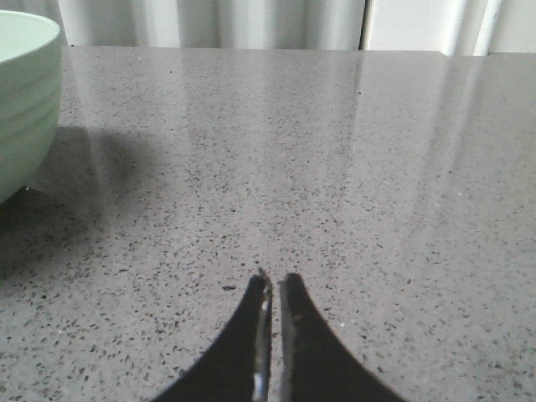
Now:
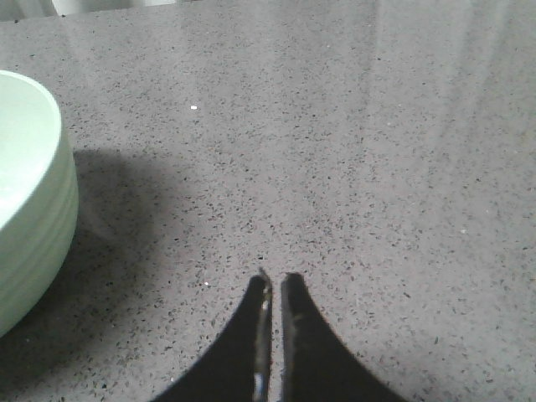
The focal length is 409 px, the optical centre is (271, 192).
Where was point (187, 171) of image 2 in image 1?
[169, 147]
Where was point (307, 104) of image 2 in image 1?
[292, 114]
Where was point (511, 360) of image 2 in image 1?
[487, 300]
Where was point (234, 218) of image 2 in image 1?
[210, 181]
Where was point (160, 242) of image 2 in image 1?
[131, 192]
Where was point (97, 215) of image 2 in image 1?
[70, 170]
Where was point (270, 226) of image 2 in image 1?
[247, 189]
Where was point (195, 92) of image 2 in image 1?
[186, 99]
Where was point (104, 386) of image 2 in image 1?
[43, 296]
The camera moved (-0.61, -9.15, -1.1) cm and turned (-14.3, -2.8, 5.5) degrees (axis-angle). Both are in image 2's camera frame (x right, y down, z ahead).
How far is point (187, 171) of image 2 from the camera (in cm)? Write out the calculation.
Same point in image 1: (169, 147)
Lens distortion: small
With the camera's turn undone = (169, 147) rotated by (14.3, 2.8, -5.5) degrees = (176, 50)
Disparity in y = 50 - 171 = -121 px
Pixels from centre = 50 - 192 = -142 px
Depth = (focal length · move down - pixels from centre · move ahead) / disparity = (409 · (-9.15) - (-142) · (-1.1)) / (-121) = (-3742.35 - 156.2) / (-121) = -3898.55 / (-121) = 32.2 cm
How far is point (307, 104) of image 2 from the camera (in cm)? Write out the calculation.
Same point in image 1: (292, 114)
Lens distortion: small
With the camera's turn undone = (292, 114) rotated by (14.3, 2.8, -5.5) degrees = (301, -3)
Disparity in y = -3 - 104 = -107 px
Pixels from centre = -3 - 192 = -195 px
Depth = (focal length · move down - pixels from centre · move ahead) / disparity = (409 · (-9.15) - (-195) · (-1.1)) / (-107) = (-3742.35 - 214.5) / (-107) = -3956.85 / (-107) = 37.0 cm
